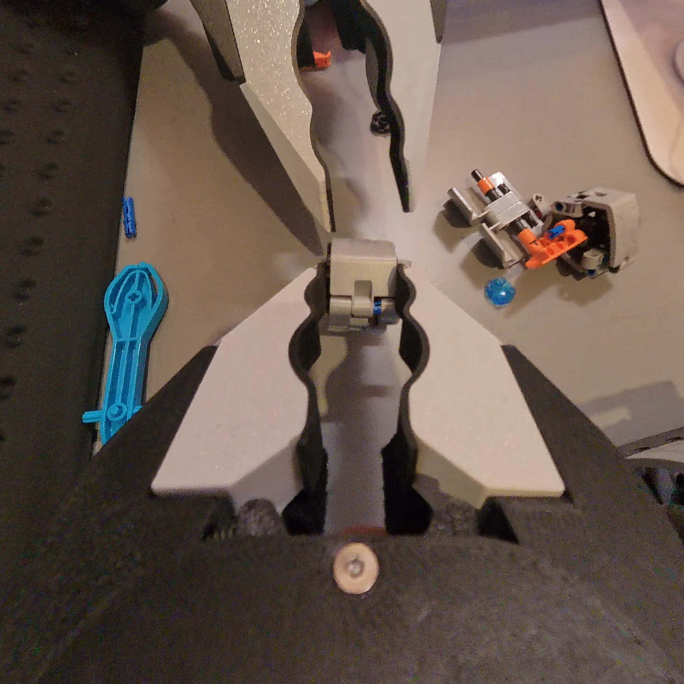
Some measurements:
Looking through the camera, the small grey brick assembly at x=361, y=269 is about 5.4 in away.
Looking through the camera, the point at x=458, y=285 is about 8.2 in away.
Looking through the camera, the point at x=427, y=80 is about 5.4 in away.
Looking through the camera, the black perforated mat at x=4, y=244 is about 7.0 in away.
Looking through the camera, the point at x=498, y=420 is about 3.0 in away.
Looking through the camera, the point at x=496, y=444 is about 2.8 in away.
